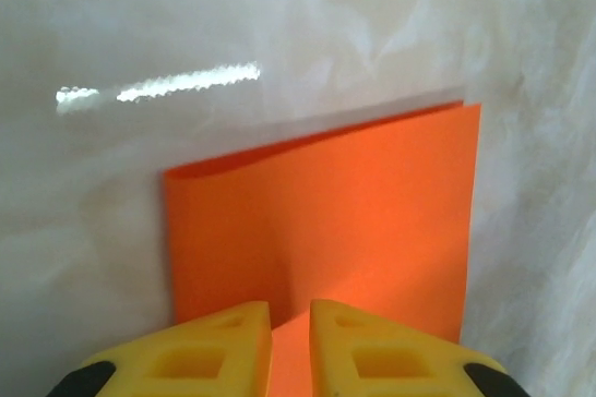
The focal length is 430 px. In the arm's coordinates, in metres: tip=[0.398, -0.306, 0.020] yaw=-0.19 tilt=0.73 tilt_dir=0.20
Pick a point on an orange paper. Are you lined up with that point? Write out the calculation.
Orange paper: pixel (353, 215)
Going straight down, the gripper lands at: (284, 316)
Offset right in the image ≈ 0.020 m
Offset up in the image ≈ 0.020 m
Image right, in the arm's axes = (cos(yaw), sin(yaw)) = (cos(-0.19), sin(-0.19)) = (0.982, -0.189)
Image up, in the arm's axes = (-sin(yaw), cos(yaw)) = (0.189, 0.982)
Move = offset right × image right + offset up × image up = 0.020 × (0.982, -0.189) + 0.020 × (0.189, 0.982) = (0.023, 0.016) m
Target = tip + move = (0.398, -0.306) + (0.023, 0.016) = (0.421, -0.290) m
Length of the move = √(0.023² + 0.016²) = 0.028 m
Lined up (within 0.02 m)? 0.028 ≥ 0.02, so no
